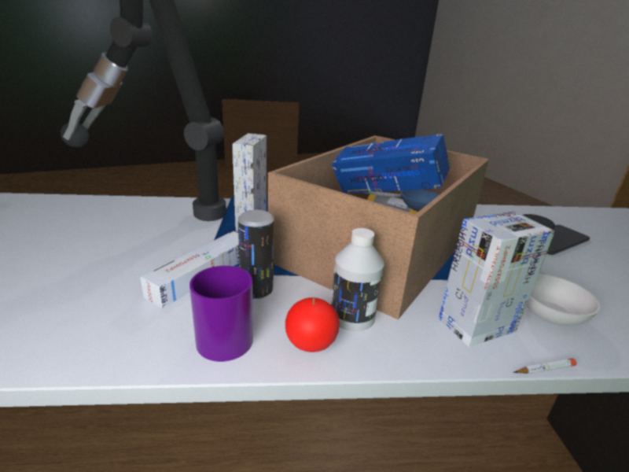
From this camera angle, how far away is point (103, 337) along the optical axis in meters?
0.527

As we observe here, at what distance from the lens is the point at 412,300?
2.076 feet

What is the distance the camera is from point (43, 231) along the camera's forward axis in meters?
0.774

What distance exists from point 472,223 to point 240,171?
0.439 meters

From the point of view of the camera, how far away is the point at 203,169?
81.4 centimetres

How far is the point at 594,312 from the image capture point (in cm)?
57.4

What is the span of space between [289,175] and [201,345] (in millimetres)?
322

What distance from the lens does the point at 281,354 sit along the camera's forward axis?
1.703 ft

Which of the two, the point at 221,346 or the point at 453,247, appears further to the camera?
the point at 453,247

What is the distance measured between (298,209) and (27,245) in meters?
0.514

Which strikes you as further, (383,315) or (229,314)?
(383,315)

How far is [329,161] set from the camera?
777 millimetres

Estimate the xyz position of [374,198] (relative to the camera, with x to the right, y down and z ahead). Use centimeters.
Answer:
(13.7, -8.5, 89.6)

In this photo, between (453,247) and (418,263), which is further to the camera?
(453,247)

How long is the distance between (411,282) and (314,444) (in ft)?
3.303

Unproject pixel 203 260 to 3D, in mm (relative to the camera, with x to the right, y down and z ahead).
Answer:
(-181, 40, 640)

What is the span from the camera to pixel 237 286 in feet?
1.748

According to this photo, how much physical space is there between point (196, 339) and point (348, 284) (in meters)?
0.211

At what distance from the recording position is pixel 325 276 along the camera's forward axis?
652mm

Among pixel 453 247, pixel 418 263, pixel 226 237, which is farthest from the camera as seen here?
pixel 453 247

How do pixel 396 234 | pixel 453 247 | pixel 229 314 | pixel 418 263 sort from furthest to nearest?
pixel 453 247
pixel 418 263
pixel 396 234
pixel 229 314

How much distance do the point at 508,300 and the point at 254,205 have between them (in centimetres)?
48.5

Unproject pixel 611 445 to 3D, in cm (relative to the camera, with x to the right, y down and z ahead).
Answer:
(91.2, 64.4, 121.0)
